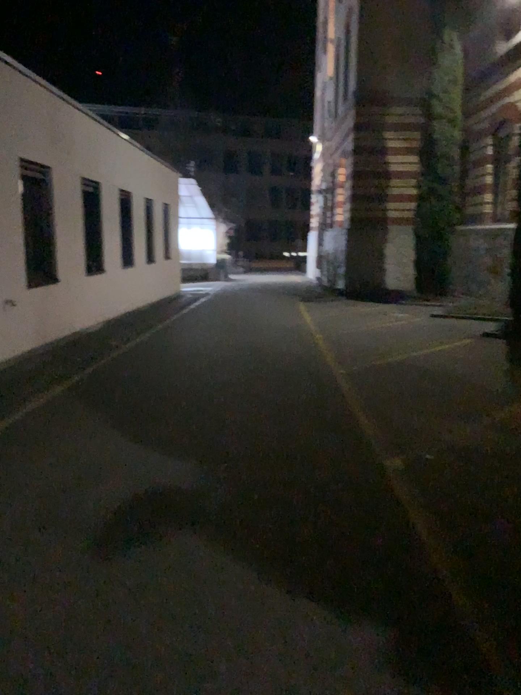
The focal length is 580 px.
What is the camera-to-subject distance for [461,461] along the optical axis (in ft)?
14.0

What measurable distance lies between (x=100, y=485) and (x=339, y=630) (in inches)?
82.0

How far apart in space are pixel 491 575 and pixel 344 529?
2.61 feet

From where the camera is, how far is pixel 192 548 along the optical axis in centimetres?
303

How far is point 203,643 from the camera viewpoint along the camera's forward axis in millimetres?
2271

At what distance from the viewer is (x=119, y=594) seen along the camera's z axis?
8.57 feet

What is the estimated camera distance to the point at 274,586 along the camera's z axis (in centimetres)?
267

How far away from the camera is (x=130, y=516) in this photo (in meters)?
3.43

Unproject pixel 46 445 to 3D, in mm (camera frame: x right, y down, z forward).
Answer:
(-1765, 872, 4801)

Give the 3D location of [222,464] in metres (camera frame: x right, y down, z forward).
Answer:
(-0.27, 0.92, 4.29)

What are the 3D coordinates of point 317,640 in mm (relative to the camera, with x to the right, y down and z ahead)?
(229, 1185, 2287)

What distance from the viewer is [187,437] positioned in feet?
16.1

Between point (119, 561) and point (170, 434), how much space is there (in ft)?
6.91

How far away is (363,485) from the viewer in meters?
3.84

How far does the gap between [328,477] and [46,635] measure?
215 cm

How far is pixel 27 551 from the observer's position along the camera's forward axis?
3043 mm
